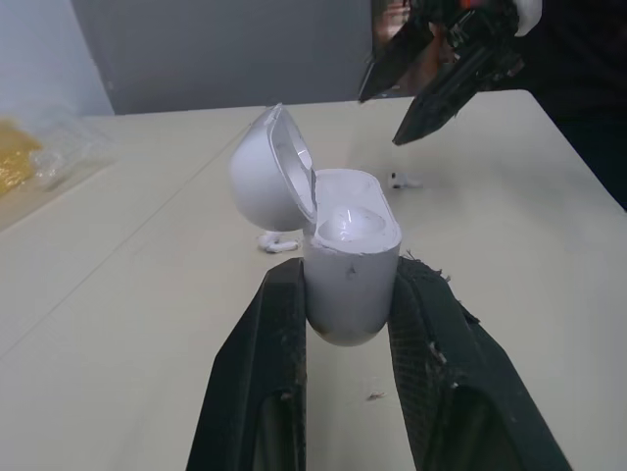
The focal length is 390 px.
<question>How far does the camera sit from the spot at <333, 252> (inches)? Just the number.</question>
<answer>3.0</answer>
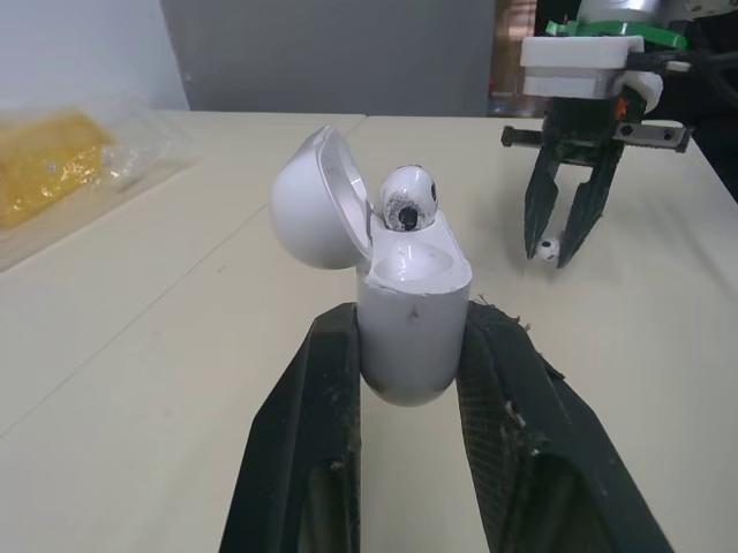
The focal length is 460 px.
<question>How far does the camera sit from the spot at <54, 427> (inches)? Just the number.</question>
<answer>8.6</answer>
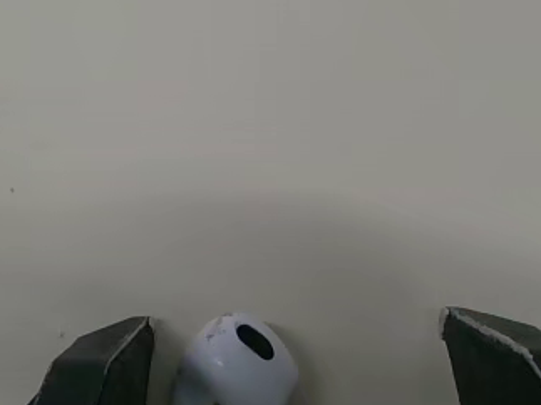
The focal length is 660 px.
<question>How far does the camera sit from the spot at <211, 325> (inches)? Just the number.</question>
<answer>3.9</answer>
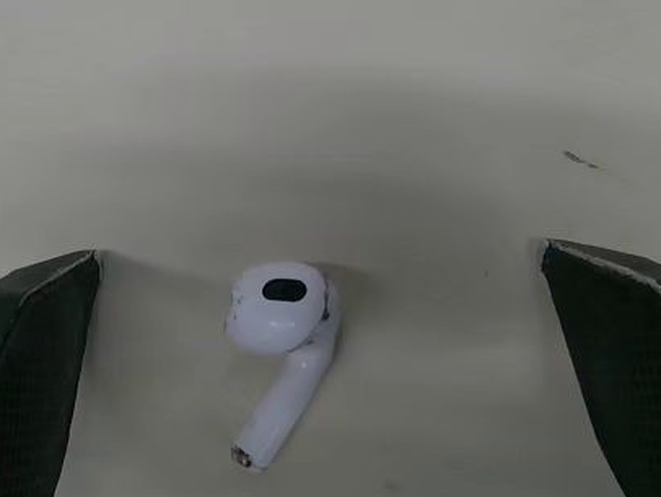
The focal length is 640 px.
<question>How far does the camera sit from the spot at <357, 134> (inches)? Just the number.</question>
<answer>4.5</answer>
